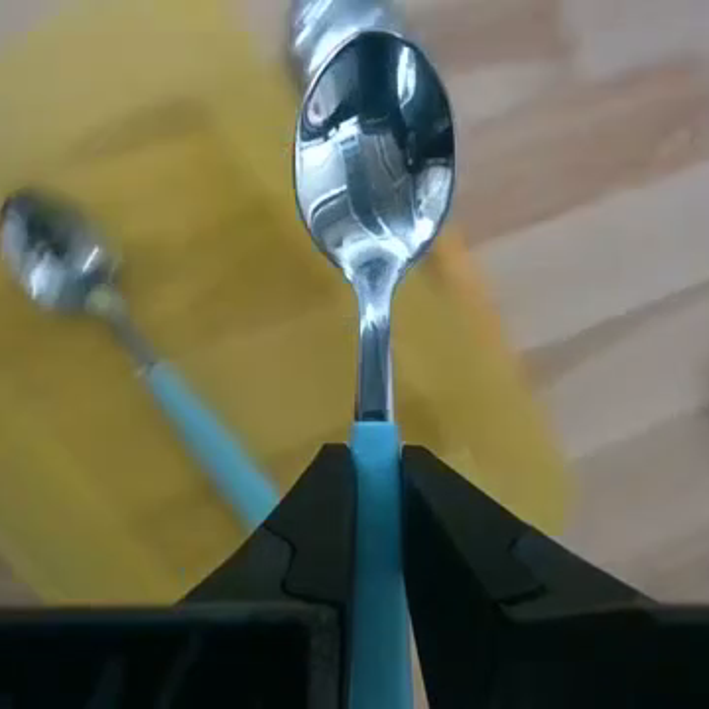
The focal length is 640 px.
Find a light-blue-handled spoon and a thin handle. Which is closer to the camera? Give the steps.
Light-blue-handled spoon: pixel (60, 257), depth: about 20.2 cm
Thin handle: pixel (239, 479), depth: about 22.5 cm
Depths: 20.2 < 22.5
Closer: light-blue-handled spoon
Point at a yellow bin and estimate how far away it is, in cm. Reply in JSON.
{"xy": [128, 115], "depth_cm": 21.6}
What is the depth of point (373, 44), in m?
0.112
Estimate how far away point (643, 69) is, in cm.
24.1
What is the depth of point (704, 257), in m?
0.250
